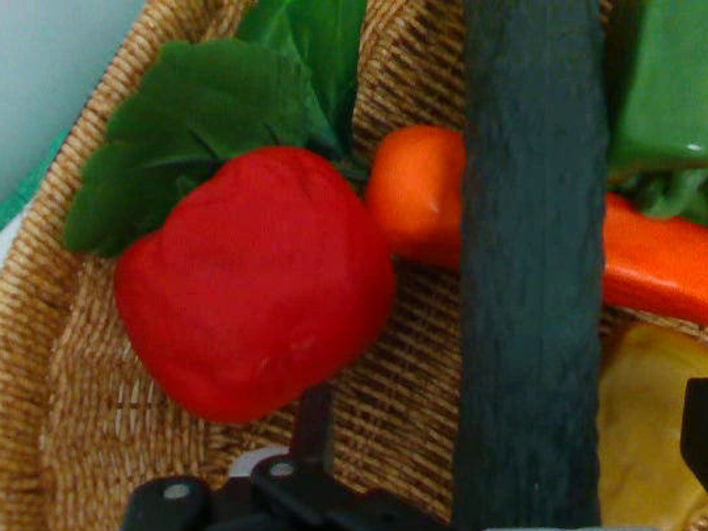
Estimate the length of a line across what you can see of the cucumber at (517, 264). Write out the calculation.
Real size ≈ 3.6 cm
Edge pixels: (461, 263), (603, 266)
Apparent size = sqrt((603 - 461)^2 + (266 - 263)^2) = 142 px
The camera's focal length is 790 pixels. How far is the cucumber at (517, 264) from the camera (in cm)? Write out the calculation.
Distance = focal length * real size / apparent size = 790 * 3.6 / 142 = 20.0 cm
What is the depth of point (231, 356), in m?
0.206
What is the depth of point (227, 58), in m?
0.212
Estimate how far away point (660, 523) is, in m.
0.213
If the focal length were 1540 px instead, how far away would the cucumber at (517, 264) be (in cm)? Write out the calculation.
Distance = focal length * real size / apparent size = 1540 * 3.6 / 142 = 39.0 cm
